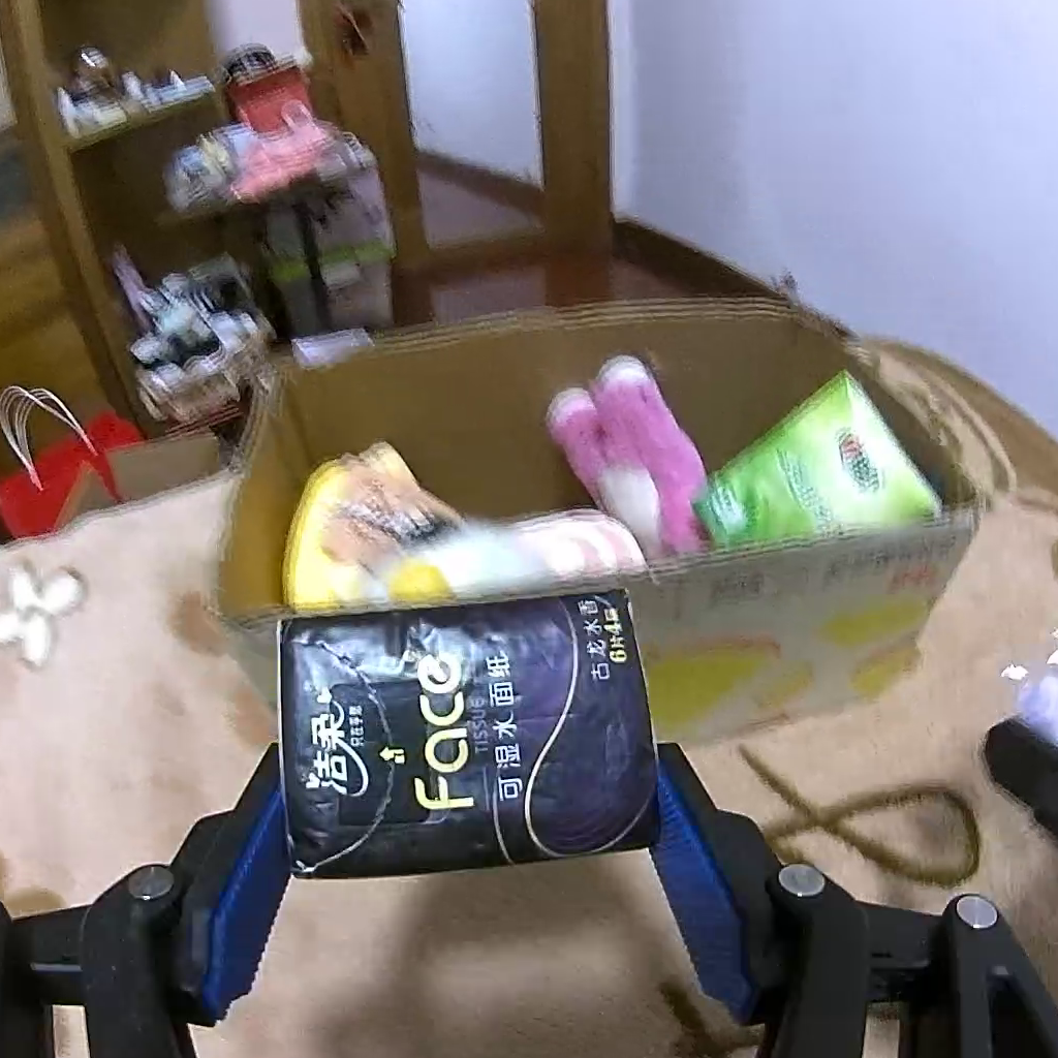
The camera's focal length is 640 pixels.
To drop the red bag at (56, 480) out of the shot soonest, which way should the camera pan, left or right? right
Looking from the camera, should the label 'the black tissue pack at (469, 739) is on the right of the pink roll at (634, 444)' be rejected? yes
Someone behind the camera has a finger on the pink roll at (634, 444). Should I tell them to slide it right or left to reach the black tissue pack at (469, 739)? left
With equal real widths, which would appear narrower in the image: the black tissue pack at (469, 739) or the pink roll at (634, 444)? the pink roll
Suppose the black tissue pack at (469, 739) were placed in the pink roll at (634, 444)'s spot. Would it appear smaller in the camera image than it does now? yes
